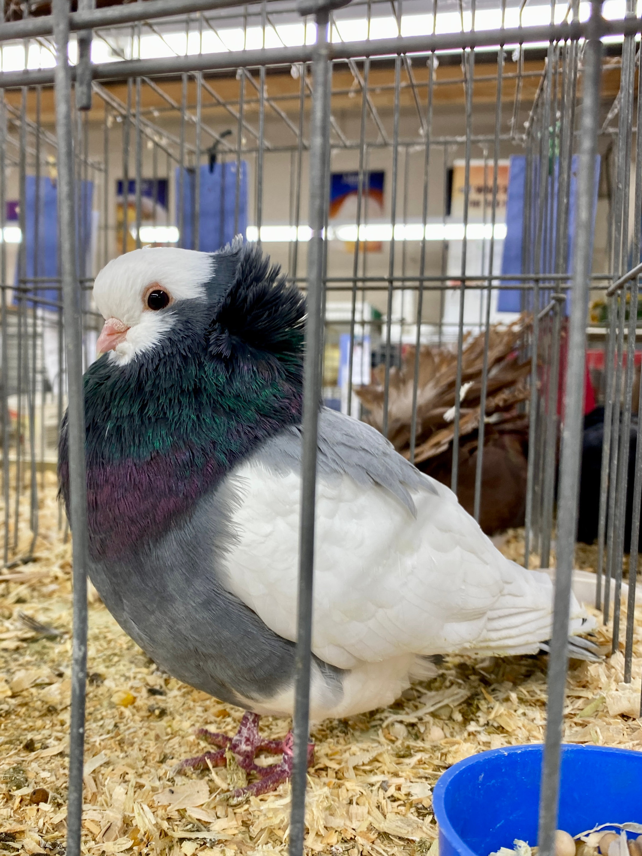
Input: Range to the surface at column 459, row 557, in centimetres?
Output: 43.5
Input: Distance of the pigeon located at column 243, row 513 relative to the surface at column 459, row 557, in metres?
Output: 0.124
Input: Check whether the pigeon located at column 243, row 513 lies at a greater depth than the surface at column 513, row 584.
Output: no
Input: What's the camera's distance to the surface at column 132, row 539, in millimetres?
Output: 398
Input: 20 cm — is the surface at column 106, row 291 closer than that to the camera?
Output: no
